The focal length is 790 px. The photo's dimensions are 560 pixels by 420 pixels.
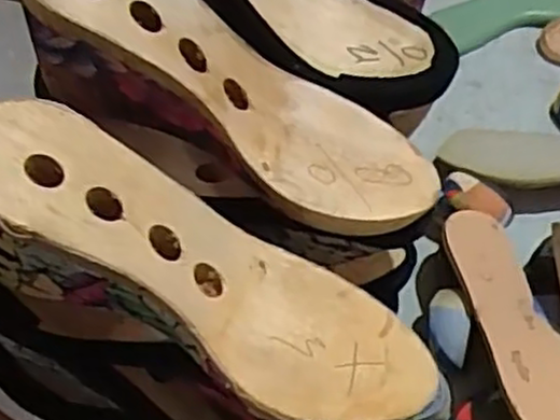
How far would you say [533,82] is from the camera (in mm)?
756

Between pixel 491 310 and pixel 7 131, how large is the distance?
371 millimetres

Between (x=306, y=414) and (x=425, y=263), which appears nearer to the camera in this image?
(x=306, y=414)

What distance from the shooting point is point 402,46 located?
18.42 inches

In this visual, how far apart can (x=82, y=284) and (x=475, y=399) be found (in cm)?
32.6

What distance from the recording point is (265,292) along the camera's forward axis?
0.388 metres

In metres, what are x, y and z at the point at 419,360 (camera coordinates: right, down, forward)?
(0.067, 0.072, 0.374)

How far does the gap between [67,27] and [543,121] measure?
52.2cm

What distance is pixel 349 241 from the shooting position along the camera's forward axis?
44.7cm

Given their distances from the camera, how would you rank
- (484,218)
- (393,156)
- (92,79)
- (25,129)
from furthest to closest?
(484,218) → (393,156) → (92,79) → (25,129)

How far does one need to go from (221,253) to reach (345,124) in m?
0.115

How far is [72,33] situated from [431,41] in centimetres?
21.0

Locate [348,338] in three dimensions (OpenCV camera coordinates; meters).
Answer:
(0.034, 0.063, 0.386)

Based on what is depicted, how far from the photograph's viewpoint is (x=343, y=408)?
358 mm

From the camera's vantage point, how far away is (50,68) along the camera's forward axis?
390mm

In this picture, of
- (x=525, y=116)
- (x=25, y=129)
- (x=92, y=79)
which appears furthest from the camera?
(x=525, y=116)

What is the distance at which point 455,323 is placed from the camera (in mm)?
570

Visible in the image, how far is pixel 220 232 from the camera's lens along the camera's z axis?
14.99 inches

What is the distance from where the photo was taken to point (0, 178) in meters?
0.316

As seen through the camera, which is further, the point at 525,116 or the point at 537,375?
the point at 525,116

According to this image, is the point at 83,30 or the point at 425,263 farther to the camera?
the point at 425,263

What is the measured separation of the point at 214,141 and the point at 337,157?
0.069 m

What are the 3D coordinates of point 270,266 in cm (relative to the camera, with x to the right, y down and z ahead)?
(-0.4, 2.8, 39.6)
